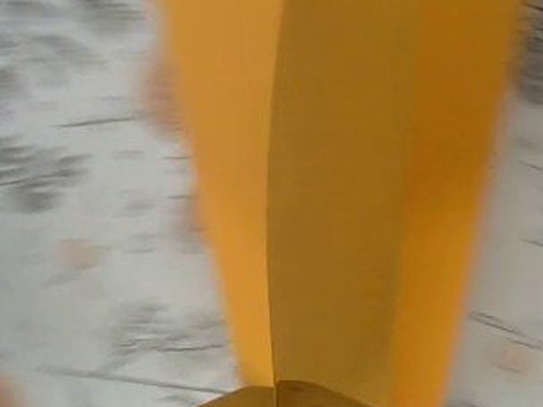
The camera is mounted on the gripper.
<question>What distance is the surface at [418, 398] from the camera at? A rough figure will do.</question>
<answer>About 0.19 meters from the camera.</answer>
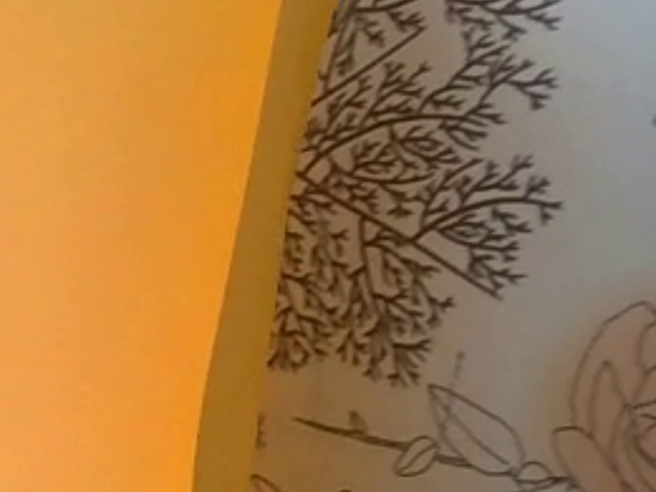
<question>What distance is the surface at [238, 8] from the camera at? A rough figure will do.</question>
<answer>About 0.11 meters from the camera.</answer>
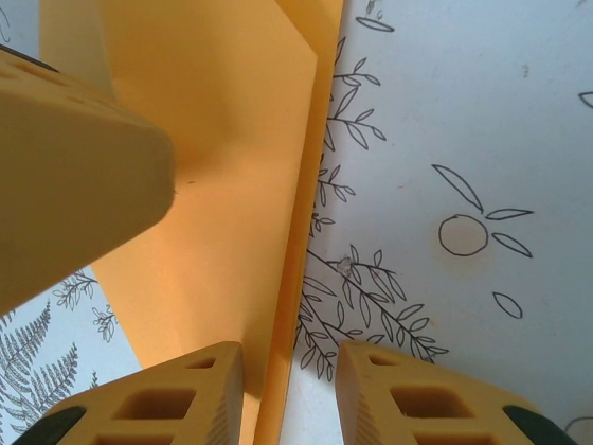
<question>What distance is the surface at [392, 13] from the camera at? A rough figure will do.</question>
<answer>About 0.08 meters from the camera.</answer>
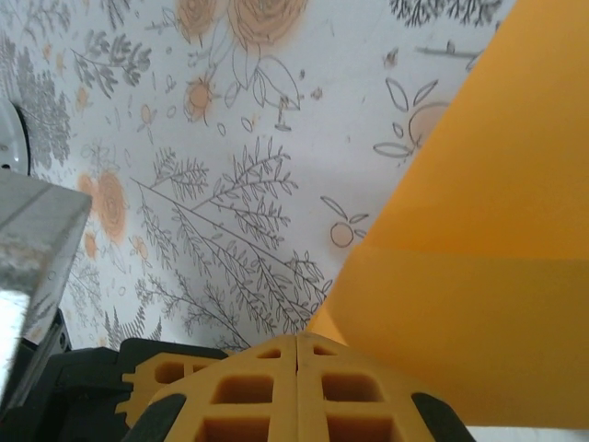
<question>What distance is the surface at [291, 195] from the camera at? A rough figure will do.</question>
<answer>About 0.13 meters from the camera.</answer>
